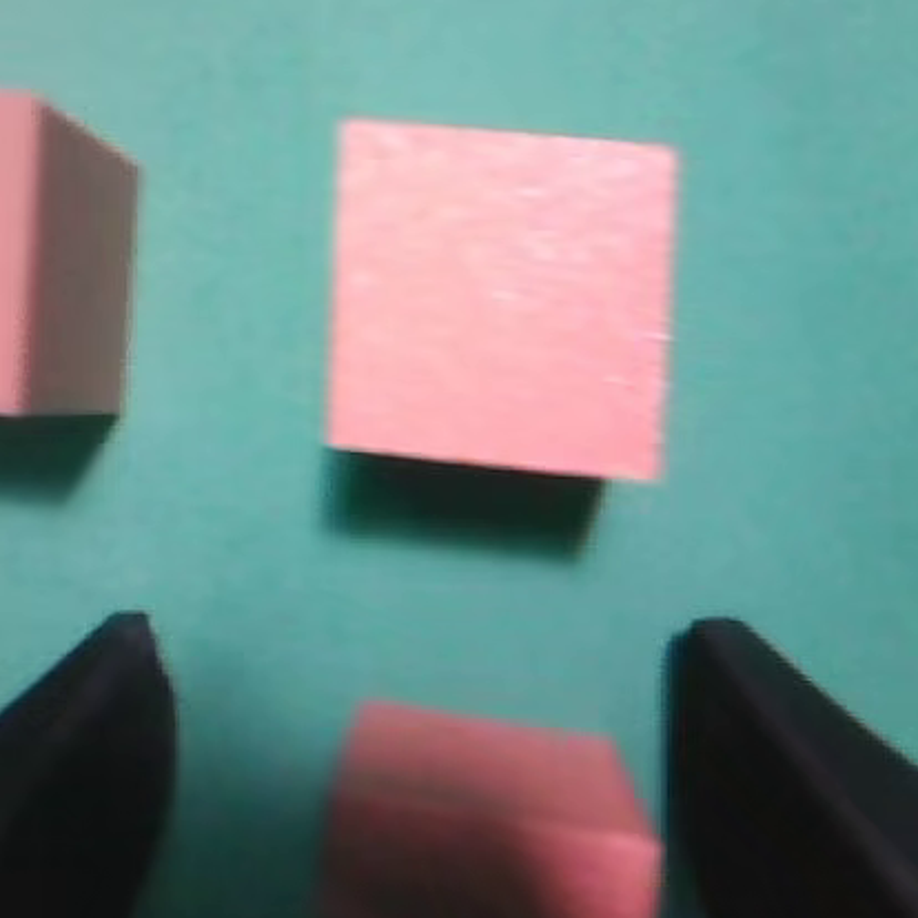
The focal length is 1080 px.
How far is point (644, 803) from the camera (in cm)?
12.2
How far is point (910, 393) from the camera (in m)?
0.12
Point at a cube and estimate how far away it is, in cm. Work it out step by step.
Position in the image: (488, 817)
Opposite edges: (329, 821), (648, 821)
Size in pixels = 648 - 329 = 319 px
True size ~ 2.9 cm
Distance = focal length * true size / size in pixels = 1080 * 2.9 / 319 = 9.8 cm
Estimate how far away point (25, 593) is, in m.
0.13
